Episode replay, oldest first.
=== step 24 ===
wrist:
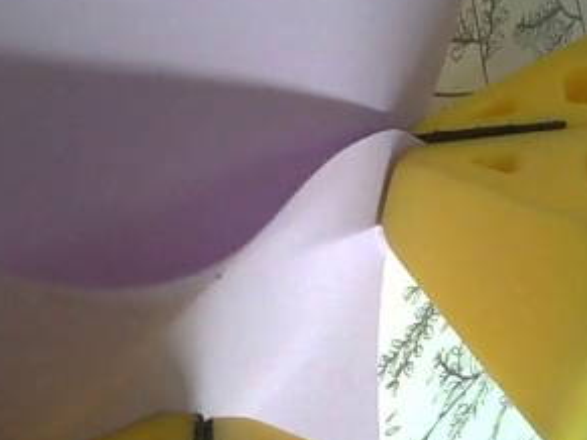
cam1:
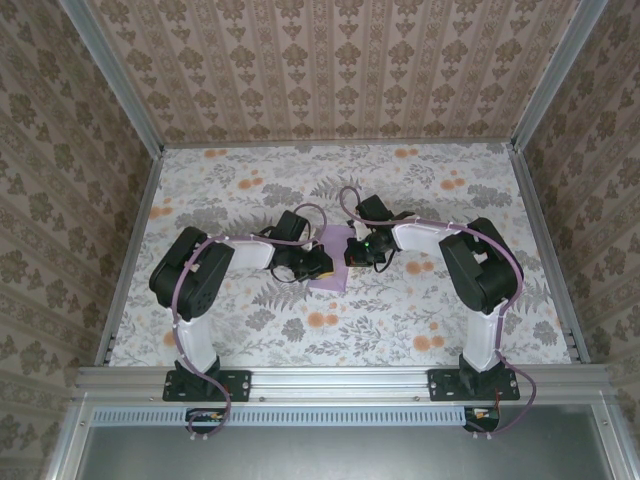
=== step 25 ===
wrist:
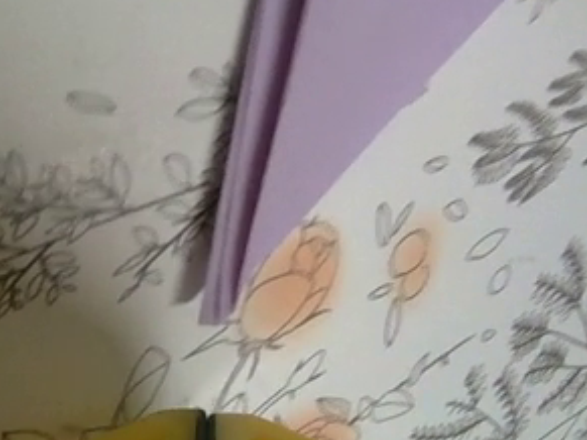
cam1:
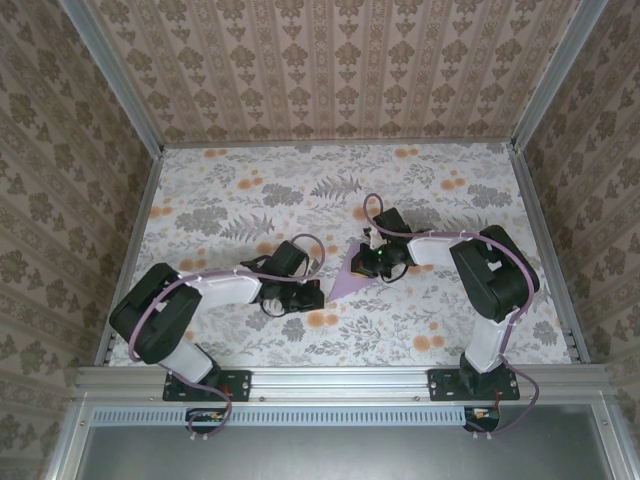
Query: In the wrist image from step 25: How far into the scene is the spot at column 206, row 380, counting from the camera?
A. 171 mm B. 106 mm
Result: B
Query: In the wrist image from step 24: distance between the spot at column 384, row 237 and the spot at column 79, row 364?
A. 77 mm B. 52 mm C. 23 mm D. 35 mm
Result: B
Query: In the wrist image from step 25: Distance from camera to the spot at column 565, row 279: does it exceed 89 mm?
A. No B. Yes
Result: B
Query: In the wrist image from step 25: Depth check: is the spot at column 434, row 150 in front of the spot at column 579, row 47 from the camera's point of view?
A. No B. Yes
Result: B
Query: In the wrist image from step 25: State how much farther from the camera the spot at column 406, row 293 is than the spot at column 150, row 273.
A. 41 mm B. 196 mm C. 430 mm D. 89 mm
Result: A
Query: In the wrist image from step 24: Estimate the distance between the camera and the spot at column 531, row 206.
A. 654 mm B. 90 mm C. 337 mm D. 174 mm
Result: B
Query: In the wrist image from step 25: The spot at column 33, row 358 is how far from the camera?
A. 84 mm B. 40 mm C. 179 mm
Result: A
